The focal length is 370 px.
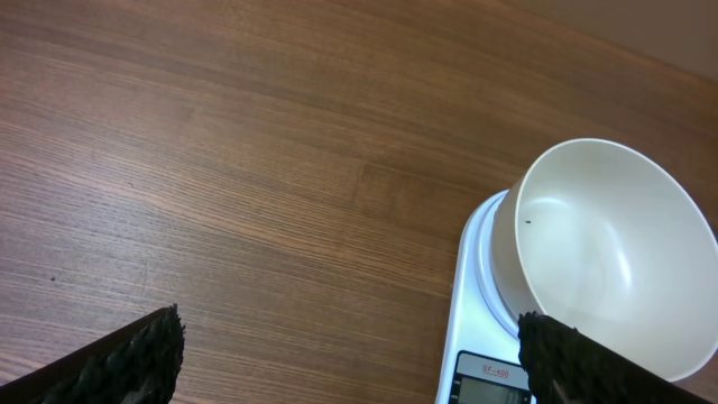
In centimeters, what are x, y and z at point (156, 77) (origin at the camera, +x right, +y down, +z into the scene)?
(-18.7, -11.4, 33.0)

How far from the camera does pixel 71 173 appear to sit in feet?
0.944

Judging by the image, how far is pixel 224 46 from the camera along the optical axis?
35.6 cm

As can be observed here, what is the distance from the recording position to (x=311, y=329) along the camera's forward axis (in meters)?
0.285

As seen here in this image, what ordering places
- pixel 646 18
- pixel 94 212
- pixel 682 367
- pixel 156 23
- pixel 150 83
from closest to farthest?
pixel 682 367
pixel 94 212
pixel 150 83
pixel 156 23
pixel 646 18

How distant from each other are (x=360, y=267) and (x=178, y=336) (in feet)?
0.723

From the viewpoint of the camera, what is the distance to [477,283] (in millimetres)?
300

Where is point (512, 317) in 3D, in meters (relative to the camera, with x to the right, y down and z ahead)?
(0.116, 0.087, 0.277)

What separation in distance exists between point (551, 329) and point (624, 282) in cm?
27.9

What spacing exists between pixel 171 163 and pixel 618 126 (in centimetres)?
48.7

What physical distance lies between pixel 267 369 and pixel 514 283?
18.7cm

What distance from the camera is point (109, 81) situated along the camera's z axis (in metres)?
0.320

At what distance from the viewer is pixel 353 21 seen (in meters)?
0.400

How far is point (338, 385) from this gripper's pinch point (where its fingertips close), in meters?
0.209

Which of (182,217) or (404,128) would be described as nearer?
(182,217)

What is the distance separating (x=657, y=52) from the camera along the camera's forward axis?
1.560 ft

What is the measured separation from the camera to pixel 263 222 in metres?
0.306

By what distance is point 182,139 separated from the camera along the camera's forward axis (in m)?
0.316

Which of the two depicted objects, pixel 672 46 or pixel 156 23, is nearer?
pixel 156 23

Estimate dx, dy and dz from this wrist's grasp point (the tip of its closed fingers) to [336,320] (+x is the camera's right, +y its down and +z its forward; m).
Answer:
(-0.019, 0.060, 0.196)

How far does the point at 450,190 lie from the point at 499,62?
184mm

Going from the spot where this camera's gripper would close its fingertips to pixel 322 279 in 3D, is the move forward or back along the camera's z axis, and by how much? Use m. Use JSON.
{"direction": "forward", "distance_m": 0.205}

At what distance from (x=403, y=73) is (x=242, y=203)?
217mm

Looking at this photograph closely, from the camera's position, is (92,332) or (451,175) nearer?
(92,332)

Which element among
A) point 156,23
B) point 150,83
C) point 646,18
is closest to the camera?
point 150,83

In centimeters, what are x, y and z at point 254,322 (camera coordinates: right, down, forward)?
(-8.2, 9.2, 27.9)

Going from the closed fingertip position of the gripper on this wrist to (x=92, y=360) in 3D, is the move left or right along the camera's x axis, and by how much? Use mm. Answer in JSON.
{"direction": "left", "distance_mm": 48}
